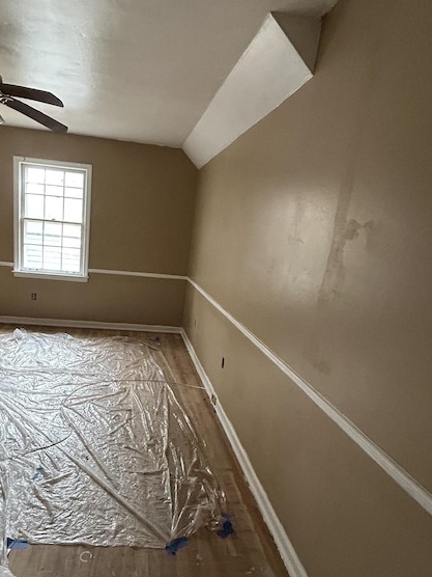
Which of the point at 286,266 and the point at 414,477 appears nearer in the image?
the point at 414,477

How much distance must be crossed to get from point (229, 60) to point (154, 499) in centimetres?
274

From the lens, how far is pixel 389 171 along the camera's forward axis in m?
1.34

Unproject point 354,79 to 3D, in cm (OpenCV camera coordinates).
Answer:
(54, -83, 159)

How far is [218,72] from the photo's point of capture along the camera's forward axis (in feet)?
8.70

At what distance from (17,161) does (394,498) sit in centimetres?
512

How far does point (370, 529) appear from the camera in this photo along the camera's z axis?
1.21m

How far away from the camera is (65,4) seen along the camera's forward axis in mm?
1922

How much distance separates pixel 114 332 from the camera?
4939 millimetres

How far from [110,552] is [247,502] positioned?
0.82 metres

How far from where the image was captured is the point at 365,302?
1384 millimetres

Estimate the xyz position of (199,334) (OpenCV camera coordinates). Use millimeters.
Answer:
(-221, 557, 4176)

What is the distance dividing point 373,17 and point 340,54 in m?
0.20

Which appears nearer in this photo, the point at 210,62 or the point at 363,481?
the point at 363,481

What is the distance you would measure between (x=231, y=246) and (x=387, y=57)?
187 cm

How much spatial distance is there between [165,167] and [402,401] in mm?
4448

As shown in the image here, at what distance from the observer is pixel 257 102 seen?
2.57m

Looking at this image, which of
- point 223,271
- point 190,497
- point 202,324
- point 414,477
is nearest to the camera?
point 414,477

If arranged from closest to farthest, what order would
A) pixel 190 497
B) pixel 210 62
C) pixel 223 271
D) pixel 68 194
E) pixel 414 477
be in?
1. pixel 414 477
2. pixel 190 497
3. pixel 210 62
4. pixel 223 271
5. pixel 68 194

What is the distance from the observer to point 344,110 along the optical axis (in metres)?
1.65

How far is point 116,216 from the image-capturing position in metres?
4.89

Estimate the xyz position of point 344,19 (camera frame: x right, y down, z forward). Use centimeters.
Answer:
(54, -116, 173)

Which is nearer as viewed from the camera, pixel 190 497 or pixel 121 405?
pixel 190 497
